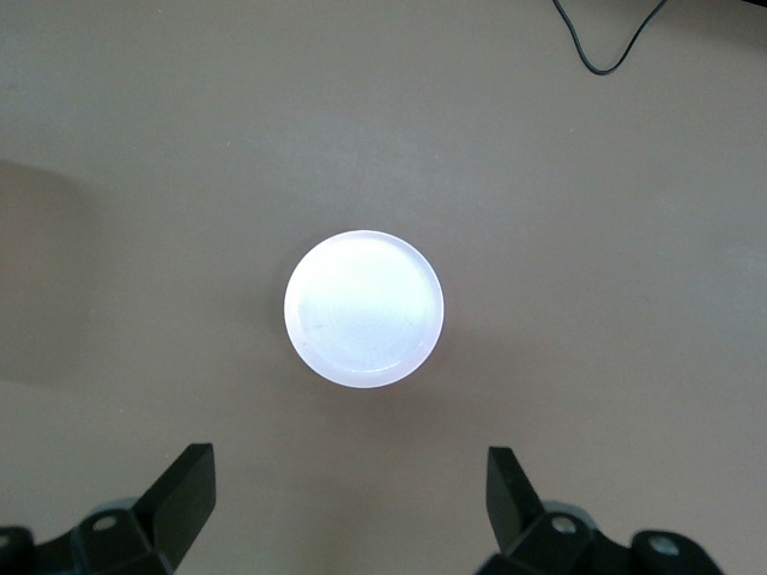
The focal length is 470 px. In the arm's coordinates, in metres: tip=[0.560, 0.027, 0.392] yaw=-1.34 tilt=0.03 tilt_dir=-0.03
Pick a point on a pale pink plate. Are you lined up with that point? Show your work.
Pale pink plate: at (363, 308)
Going straight down, the gripper lands at: (371, 311)
Error right in the picture ≈ -0.010 m
Error up in the picture ≈ 0.003 m
Picture right, in the arm's axes = (cos(yaw), sin(yaw)) = (cos(-1.34), sin(-1.34)) = (0.229, -0.973)
Picture up, in the arm's axes = (-sin(yaw), cos(yaw)) = (0.973, 0.229)
Move = error right × picture right + error up × picture up = -0.010 × (0.229, -0.973) + 0.003 × (0.973, 0.229) = (0.001, 0.010) m
Target = tip + move = (0.560, 0.027) + (0.001, 0.010) = (0.561, 0.037) m
Distance to move = √(0.001² + 0.010²) = 0.010 m
Lined up (within 0.02 m)? 0.010 < 0.02, so yes
